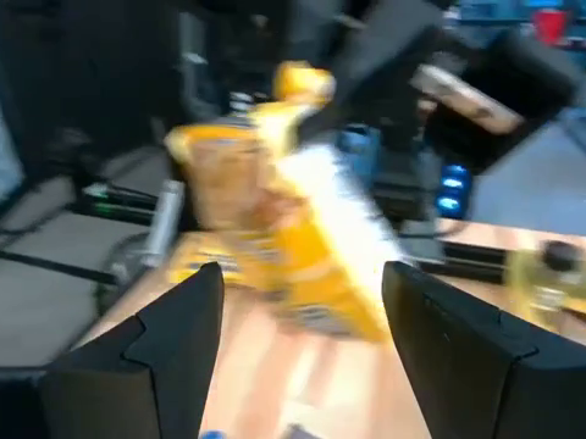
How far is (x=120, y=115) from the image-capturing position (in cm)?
327.9

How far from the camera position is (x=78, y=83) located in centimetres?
294.8

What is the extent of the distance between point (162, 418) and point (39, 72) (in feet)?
11.011

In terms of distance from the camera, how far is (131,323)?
71mm

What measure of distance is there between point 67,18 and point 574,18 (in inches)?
169.14

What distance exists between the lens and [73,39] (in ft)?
9.261

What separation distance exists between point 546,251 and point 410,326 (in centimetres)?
50.7

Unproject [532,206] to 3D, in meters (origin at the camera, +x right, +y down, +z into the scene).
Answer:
(1.556, -0.083, 2.658)

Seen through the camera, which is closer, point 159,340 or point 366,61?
point 159,340

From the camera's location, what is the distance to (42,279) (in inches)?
77.03

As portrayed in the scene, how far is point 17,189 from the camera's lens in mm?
2590

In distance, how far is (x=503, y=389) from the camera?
0.219ft

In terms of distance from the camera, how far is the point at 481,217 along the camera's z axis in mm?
2539

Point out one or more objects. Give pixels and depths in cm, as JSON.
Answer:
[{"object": "bag", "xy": [294, 238], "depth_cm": 13.1}]

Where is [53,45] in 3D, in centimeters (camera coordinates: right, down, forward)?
(-170.2, -123.4, 272.4)

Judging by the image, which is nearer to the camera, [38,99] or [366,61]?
[366,61]

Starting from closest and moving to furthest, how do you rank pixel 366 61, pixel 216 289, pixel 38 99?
pixel 216 289 → pixel 366 61 → pixel 38 99

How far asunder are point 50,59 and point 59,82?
16.5cm
